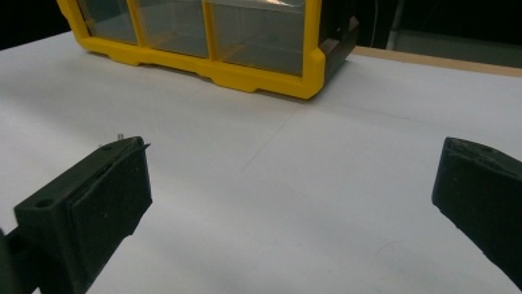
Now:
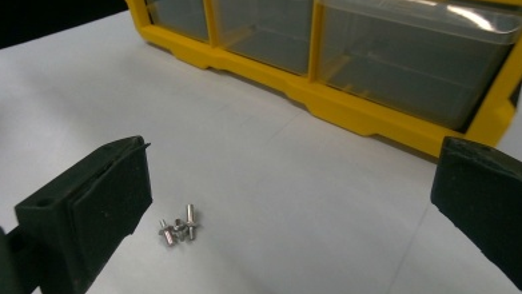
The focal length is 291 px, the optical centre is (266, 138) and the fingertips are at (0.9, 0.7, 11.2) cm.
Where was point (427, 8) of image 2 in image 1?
out of view
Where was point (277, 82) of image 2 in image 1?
[189, 64]
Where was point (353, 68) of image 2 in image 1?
[244, 51]
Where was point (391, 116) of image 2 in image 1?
[265, 74]
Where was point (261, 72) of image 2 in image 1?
[177, 60]
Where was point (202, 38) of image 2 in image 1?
[132, 41]
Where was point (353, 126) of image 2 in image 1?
[243, 86]
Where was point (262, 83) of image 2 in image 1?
[180, 68]
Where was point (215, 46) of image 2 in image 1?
[143, 46]
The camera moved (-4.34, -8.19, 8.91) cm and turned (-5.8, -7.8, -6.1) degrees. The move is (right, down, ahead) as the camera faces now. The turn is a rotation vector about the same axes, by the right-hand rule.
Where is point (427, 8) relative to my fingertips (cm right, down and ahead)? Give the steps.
Match in image 1: out of view, so can't triangulate
Depth by eye ≈ 15.9 cm
Right of the camera = (x - centre x) · depth / focal length = (427 - 266) · 15.9 / 291 = 8.8 cm
Down from the camera = (y - centre y) · depth / focal length = (8 - 138) · 15.9 / 291 = -7.1 cm
Offset = (right, down, depth) - fingertips = (8.8, -7.1, 15.9) - (0.9, 0.7, 11.2) = (7.9, -7.8, 4.7) cm
Would closing now pinch that exact spot? no
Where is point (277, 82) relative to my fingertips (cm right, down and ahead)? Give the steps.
Match in image 1: (189, 64)
Lens distortion: small
Without the rotation = (189, 64) rotated by (5.8, 7.8, 6.1) degrees = (238, 28)
Shift in y = 28 - 82 = -54 px
Pixels from centre = 28 - 138 = -110 px
Depth = (focal length · move down - pixels from centre · move ahead) / shift = (291 · (-8.19) - (-110) · 8.91) / (-54) = (-2383.29 - (-980.1)) / (-54) = -1403.19 / (-54) = 26.0 cm
Right of the camera = (x - centre x) · depth / focal length = (277 - 266) · 26.0 / 291 = 1.0 cm
Down from the camera = (y - centre y) · depth / focal length = (82 - 138) · 26.0 / 291 = -5.0 cm
Offset = (right, down, depth) - fingertips = (1.0, -5.0, 26.0) - (0.9, 0.7, 11.2) = (0.1, -5.7, 14.8) cm
Would closing now pinch that exact spot? no
